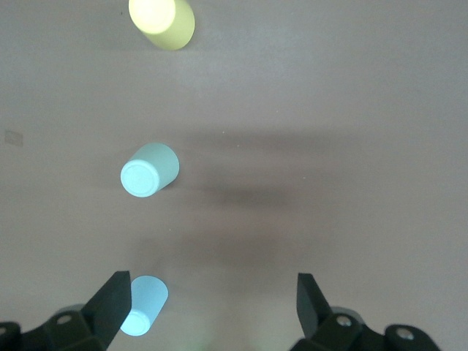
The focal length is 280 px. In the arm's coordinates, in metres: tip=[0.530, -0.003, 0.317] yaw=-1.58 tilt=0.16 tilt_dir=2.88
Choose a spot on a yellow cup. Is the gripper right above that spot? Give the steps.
Yellow cup: pixel (161, 20)
Spot straight below the gripper: (235, 160)
Offset right in the picture ≈ -0.083 m
Offset up in the picture ≈ 0.192 m
Picture right, in the arm's axes = (cos(yaw), sin(yaw)) = (cos(-1.58), sin(-1.58)) = (-0.009, -1.000)
Picture up, in the arm's axes = (-sin(yaw), cos(yaw)) = (1.000, -0.009)
Move = offset right × picture right + offset up × picture up = -0.083 × (-0.009, -1.000) + 0.192 × (1.000, -0.009) = (0.193, 0.081) m
Goal = tip + move = (0.530, -0.003) + (0.193, 0.081) = (0.723, 0.078) m
Length of the move = √(0.193² + 0.081²) = 0.209 m
Lined up (within 0.02 m)? 0.209 ≥ 0.02, so no
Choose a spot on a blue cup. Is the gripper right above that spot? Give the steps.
Blue cup: pixel (144, 306)
Spot straight below the gripper: (235, 160)
Offset right in the picture ≈ -0.160 m
Offset up in the picture ≈ -0.245 m
Picture right, in the arm's axes = (cos(yaw), sin(yaw)) = (cos(-1.58), sin(-1.58)) = (-0.009, -1.000)
Picture up, in the arm's axes = (-sin(yaw), cos(yaw)) = (1.000, -0.009)
Move = offset right × picture right + offset up × picture up = -0.160 × (-0.009, -1.000) + (-0.245) × (1.000, -0.009) = (-0.244, 0.162) m
Goal = tip + move = (0.530, -0.003) + (-0.244, 0.162) = (0.286, 0.159) m
Length of the move = √((-0.244)² + 0.162²) = 0.293 m
Lined up (within 0.02 m)? 0.293 ≥ 0.02, so no
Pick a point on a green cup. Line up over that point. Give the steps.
Green cup: pixel (151, 170)
Spot straight below the gripper: (235, 160)
Offset right in the picture ≈ -0.115 m
Offset up in the picture ≈ 0.006 m, ignoring height (the point only appears below the landing spot because of the viewpoint)
Picture right, in the arm's axes = (cos(yaw), sin(yaw)) = (cos(-1.58), sin(-1.58)) = (-0.009, -1.000)
Picture up, in the arm's axes = (-sin(yaw), cos(yaw)) = (1.000, -0.009)
Move = offset right × picture right + offset up × picture up = -0.115 × (-0.009, -1.000) + 0.006 × (1.000, -0.009) = (0.007, 0.115) m
Goal = tip + move = (0.530, -0.003) + (0.007, 0.115) = (0.537, 0.112) m
Length of the move = √(0.007² + 0.115²) = 0.115 m
Lined up already (within 0.02 m)? 0.115 ≥ 0.02, so no
